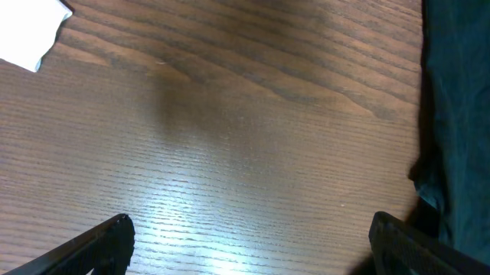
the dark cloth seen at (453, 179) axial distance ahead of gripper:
0.121 metres
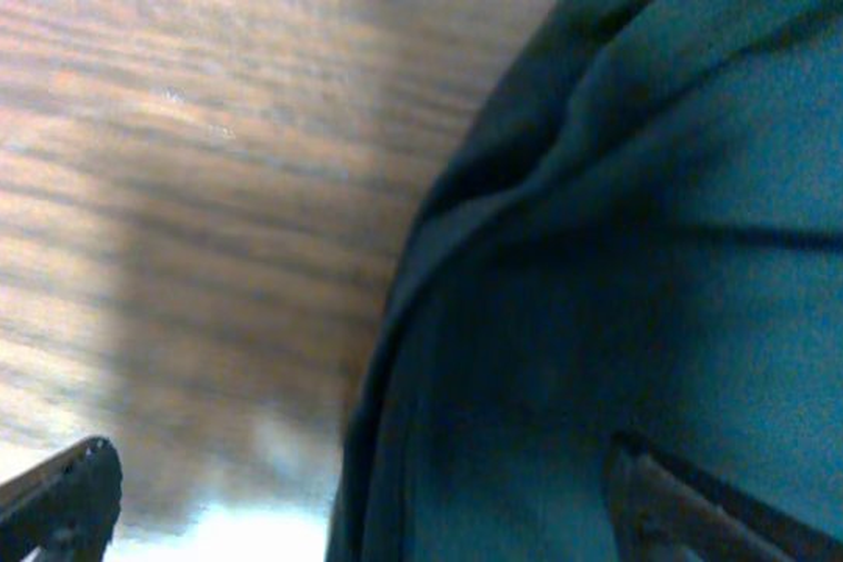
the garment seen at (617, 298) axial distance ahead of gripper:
0.028 metres
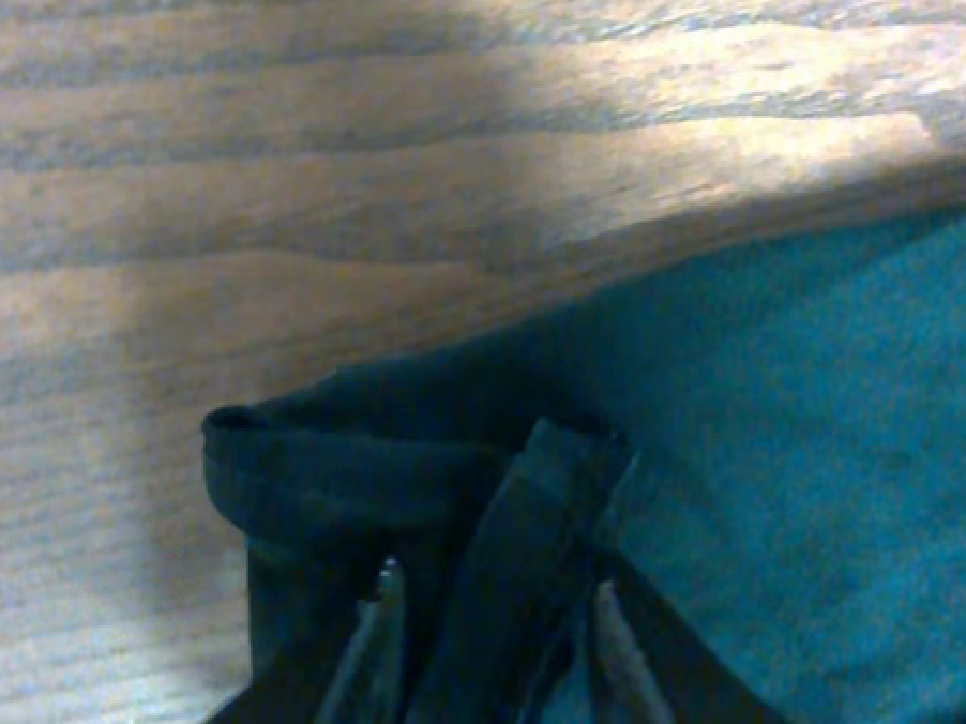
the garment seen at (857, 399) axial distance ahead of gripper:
0.027 metres
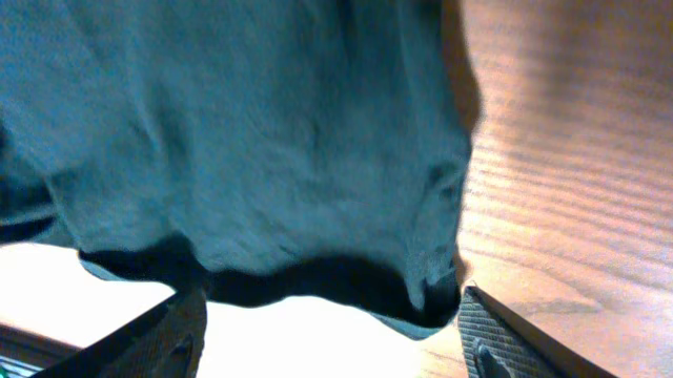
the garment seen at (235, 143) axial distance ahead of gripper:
0.057 metres
